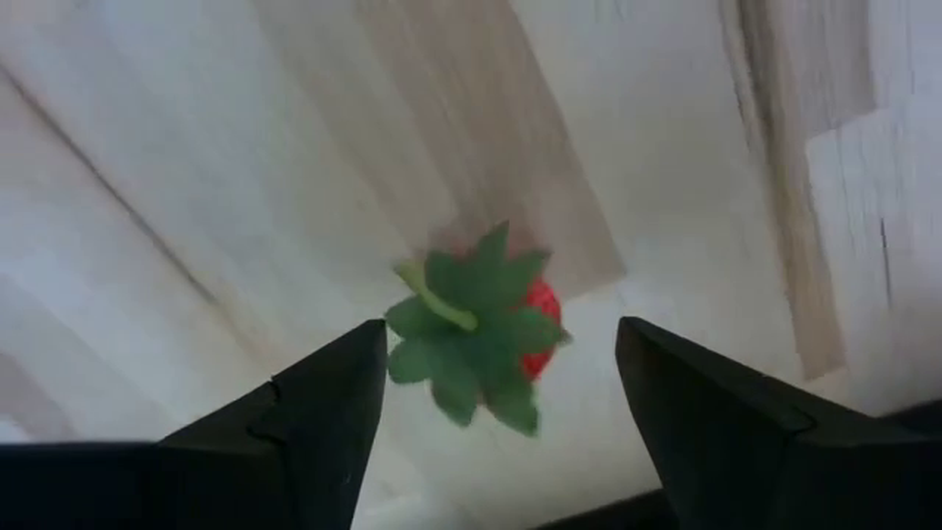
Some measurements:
How far left or right should I steer the arm to line up with the small strawberry seen at <476, 324>? Measure in millimetres.
Answer: 8 millimeters left
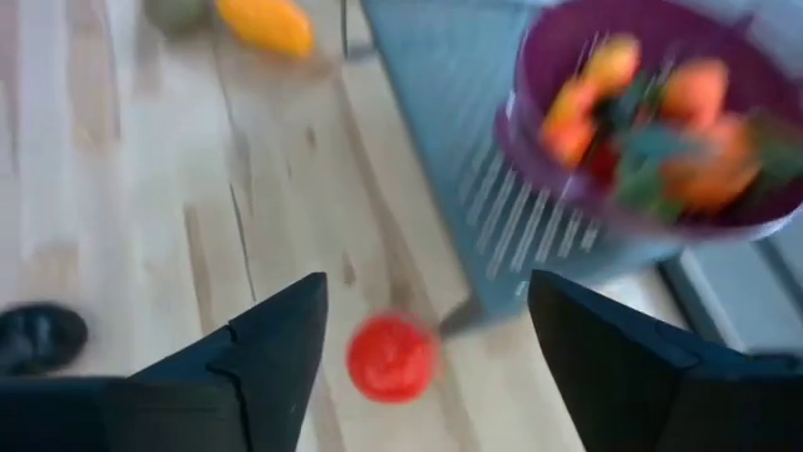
How far left or right should I steer the arm to line up with the orange fruit seen at <269, 23>?
1) 138 millimeters right 2) 138 millimeters left
Answer: 2
